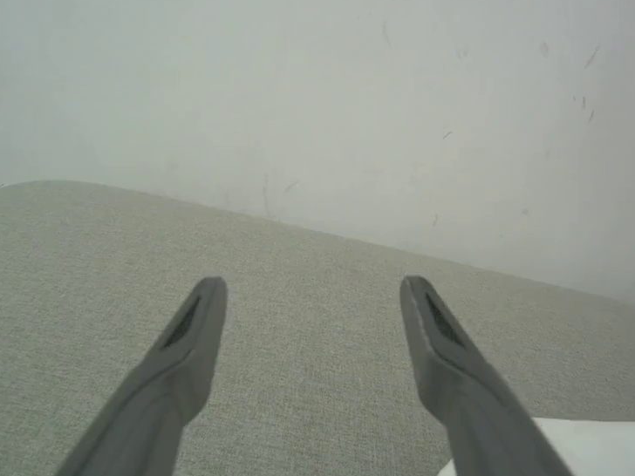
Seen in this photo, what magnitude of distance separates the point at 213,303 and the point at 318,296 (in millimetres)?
281

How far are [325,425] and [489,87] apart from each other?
489 mm

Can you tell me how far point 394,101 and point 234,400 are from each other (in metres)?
0.454

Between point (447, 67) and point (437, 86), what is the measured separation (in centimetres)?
2.6

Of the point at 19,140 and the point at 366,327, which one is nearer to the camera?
the point at 366,327

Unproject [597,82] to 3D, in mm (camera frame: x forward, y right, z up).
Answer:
(545, 368, 204)

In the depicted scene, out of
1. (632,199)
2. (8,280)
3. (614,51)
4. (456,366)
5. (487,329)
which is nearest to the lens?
(456,366)

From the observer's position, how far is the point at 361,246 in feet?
1.605

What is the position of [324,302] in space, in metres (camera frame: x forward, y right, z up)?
(0.366, 0.005, -0.054)

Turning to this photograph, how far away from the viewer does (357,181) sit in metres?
0.640

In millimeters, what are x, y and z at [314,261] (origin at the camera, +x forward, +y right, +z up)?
(431, -3, -23)

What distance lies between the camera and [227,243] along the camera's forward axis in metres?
0.434

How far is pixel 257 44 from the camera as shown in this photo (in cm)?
56.2

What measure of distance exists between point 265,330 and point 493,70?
0.456m

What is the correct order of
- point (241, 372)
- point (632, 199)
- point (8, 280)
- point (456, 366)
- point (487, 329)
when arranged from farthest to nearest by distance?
point (632, 199) > point (487, 329) > point (8, 280) > point (241, 372) > point (456, 366)

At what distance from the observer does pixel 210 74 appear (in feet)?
1.924

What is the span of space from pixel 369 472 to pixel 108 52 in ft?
1.979

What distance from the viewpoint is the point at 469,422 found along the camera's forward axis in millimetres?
69

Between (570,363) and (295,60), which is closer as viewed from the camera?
(570,363)

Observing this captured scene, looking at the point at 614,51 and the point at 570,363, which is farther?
the point at 614,51

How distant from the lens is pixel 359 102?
58.5 cm

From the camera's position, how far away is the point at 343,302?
0.371 m

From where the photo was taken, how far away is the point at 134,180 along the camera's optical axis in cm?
67.0
